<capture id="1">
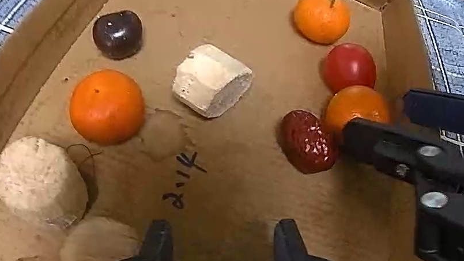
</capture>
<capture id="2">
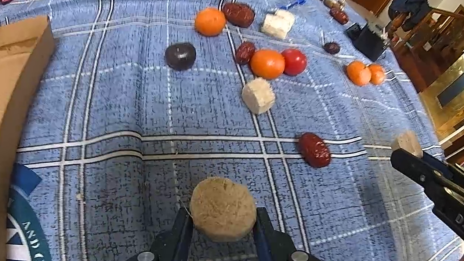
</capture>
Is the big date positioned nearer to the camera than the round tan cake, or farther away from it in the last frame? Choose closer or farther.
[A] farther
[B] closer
A
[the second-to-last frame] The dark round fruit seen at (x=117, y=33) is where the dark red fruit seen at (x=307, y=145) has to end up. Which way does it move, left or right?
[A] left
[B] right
A
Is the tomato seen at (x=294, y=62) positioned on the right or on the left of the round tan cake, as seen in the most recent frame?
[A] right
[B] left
A
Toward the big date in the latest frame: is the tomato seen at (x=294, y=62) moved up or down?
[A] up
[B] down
A
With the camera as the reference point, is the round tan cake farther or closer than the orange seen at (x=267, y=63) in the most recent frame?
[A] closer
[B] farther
A
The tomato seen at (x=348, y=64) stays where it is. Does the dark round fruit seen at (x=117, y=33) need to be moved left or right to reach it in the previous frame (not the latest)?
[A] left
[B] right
B
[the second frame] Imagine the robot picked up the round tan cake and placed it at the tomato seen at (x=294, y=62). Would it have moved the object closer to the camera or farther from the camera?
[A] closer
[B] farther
B
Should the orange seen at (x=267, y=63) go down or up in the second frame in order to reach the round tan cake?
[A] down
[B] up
A
